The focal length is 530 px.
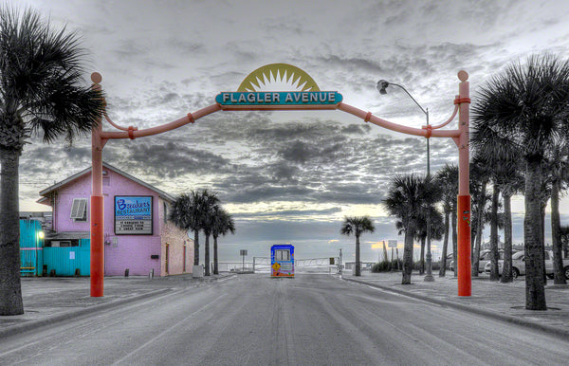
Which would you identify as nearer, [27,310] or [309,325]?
[309,325]

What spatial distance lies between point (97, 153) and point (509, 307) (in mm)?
13799

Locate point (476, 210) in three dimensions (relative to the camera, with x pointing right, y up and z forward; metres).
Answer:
(13.57, -1.91, 37.47)

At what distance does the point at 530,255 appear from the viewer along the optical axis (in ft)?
45.2

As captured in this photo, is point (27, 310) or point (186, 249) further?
point (186, 249)

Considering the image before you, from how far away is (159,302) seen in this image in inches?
701

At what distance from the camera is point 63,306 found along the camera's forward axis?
15039mm

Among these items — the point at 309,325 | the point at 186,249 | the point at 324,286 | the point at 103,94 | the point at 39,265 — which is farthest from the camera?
the point at 186,249

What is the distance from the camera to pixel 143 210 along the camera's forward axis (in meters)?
41.3

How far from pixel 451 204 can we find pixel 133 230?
931 inches

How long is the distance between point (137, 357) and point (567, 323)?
28.5 ft

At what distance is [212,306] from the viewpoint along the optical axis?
15914mm

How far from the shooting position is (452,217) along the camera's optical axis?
3519 cm

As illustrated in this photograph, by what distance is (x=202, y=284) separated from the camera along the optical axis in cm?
3061

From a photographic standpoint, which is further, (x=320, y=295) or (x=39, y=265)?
(x=39, y=265)

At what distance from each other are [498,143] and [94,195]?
42.6 ft

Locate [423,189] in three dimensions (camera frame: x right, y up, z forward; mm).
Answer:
(7277, -323, 27781)

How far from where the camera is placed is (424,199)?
28.1m

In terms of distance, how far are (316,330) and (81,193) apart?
34877mm

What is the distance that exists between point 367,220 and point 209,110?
30.5m

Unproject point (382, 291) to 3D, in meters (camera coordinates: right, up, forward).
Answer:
(4.34, -4.80, 23.45)

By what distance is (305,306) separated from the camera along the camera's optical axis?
1588cm

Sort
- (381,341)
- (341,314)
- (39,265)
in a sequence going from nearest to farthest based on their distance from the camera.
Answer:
(381,341) < (341,314) < (39,265)
